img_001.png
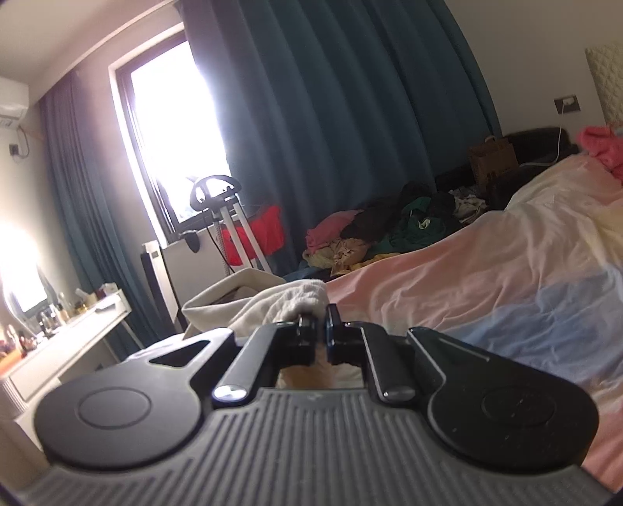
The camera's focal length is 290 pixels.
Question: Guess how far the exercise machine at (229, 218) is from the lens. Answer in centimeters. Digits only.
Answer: 117.3

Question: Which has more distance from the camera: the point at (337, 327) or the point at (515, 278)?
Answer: point at (515, 278)

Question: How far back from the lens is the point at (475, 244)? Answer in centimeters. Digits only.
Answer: 53.6

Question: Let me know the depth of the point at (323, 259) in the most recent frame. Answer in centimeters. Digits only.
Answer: 142.3

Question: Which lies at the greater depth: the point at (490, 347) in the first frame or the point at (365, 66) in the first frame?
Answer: point at (365, 66) in the first frame

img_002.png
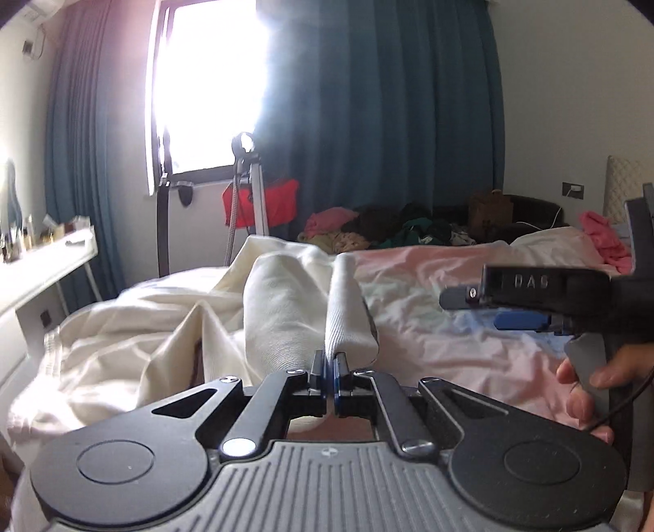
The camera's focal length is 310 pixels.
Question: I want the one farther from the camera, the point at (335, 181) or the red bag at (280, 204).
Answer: point at (335, 181)

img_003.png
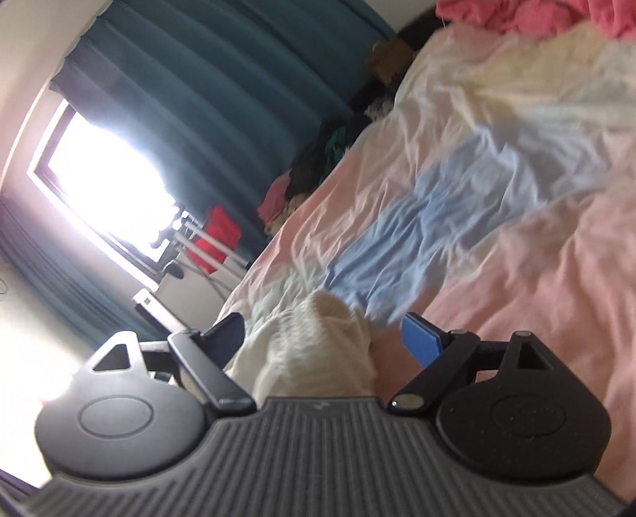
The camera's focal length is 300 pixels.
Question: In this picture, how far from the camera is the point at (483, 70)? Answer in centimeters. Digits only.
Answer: 47.9

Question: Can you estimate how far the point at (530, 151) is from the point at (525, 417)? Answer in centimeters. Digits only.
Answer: 37.4

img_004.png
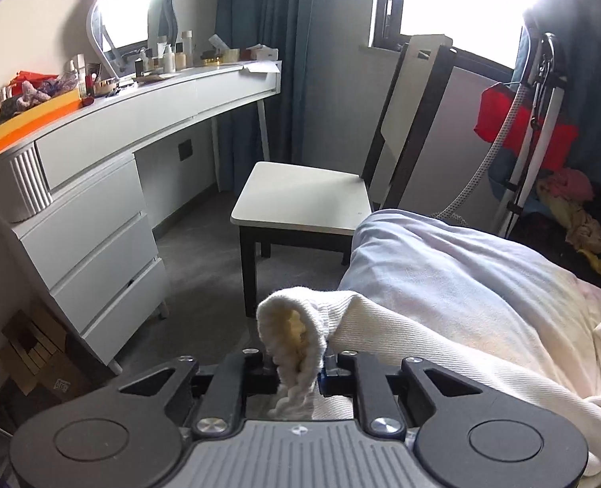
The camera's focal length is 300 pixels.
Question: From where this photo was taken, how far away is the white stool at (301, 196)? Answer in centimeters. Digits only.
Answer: 91.6

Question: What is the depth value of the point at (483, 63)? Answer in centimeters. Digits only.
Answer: 103.8

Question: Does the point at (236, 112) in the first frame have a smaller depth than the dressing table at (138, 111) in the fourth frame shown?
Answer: nope

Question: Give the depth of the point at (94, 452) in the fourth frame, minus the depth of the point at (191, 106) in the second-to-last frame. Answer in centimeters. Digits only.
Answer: -148.2

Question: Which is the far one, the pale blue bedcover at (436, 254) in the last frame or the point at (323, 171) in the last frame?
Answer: point at (323, 171) in the last frame

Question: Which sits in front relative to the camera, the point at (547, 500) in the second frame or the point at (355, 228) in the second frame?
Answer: point at (547, 500) in the second frame

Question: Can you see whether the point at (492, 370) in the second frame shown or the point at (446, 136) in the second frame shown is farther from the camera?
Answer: point at (446, 136) in the second frame shown

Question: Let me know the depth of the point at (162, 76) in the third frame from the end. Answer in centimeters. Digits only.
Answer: 153.0

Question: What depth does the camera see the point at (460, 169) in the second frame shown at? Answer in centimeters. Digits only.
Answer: 185.0

